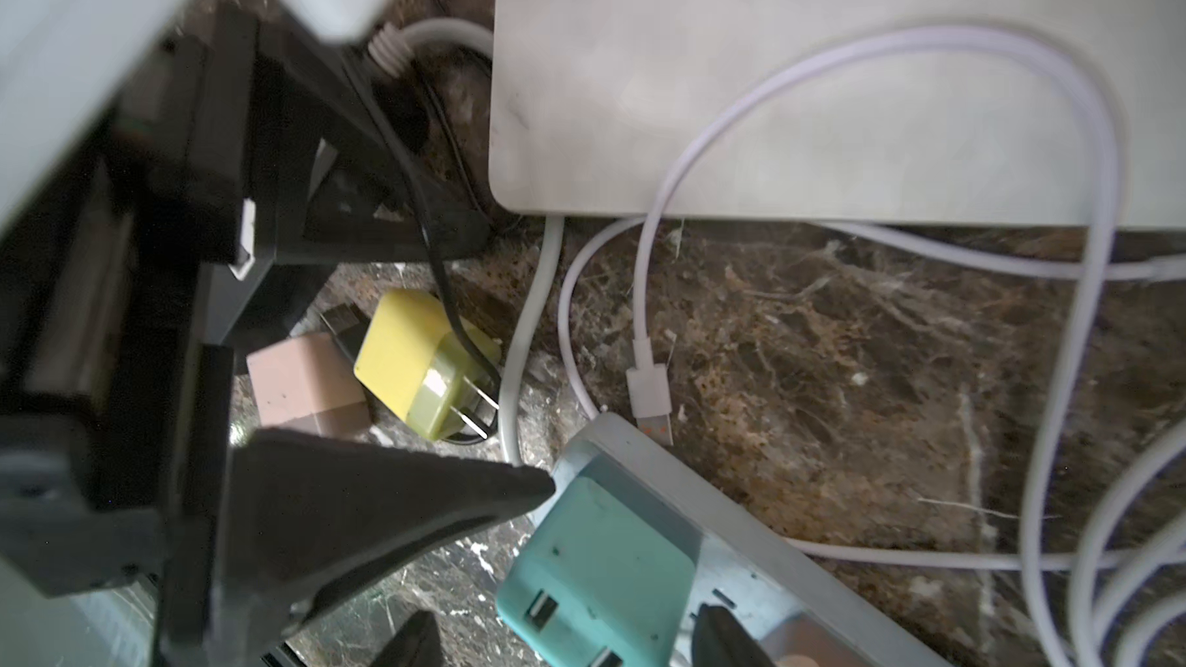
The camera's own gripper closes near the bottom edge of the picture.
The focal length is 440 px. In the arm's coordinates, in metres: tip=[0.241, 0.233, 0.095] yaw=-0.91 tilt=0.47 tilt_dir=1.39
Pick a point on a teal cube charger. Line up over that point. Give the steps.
Teal cube charger: at (599, 581)
Going straight down, the gripper lands at: (581, 610)
Error right in the image ≈ 0.002 m
Error up in the image ≈ 0.005 m
Image right, in the arm's axes = (cos(yaw), sin(yaw)) = (cos(-0.91), sin(-0.91)) = (0.614, -0.790)
Image up, in the arm's axes = (-sin(yaw), cos(yaw)) = (0.790, 0.614)
Move = error right × image right + error up × image up = 0.002 × (0.614, -0.790) + 0.005 × (0.790, 0.614) = (0.005, 0.001) m
New position = tip + move = (0.241, 0.233) + (0.005, 0.001) = (0.246, 0.234) m
Length of the move = √(0.005² + 0.001²) = 0.005 m
Lined up to begin with (within 0.02 m)? 0.005 < 0.02, so yes
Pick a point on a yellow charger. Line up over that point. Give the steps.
Yellow charger: at (425, 377)
Going straight down, the gripper lands at: (581, 610)
Error right in the image ≈ -0.075 m
Error up in the image ≈ 0.044 m
Image right, in the arm's axes = (cos(yaw), sin(yaw)) = (cos(-0.91), sin(-0.91)) = (0.614, -0.790)
Image up, in the arm's axes = (-sin(yaw), cos(yaw)) = (0.790, 0.614)
Move = error right × image right + error up × image up = -0.075 × (0.614, -0.790) + 0.044 × (0.790, 0.614) = (-0.011, 0.086) m
New position = tip + move = (0.241, 0.233) + (-0.011, 0.086) = (0.230, 0.319) m
Length of the move = √((-0.011)² + 0.086²) = 0.087 m
Lined up to begin with (within 0.02 m)? 0.087 ≥ 0.02, so no
